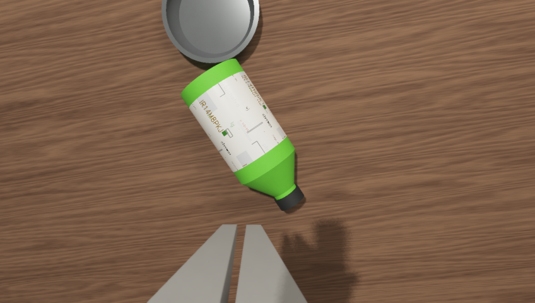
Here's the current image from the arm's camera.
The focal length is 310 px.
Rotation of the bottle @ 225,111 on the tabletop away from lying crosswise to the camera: 56 degrees
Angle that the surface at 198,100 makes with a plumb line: 65 degrees
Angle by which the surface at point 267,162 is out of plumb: 76 degrees
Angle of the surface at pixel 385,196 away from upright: 90 degrees
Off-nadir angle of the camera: 11 degrees
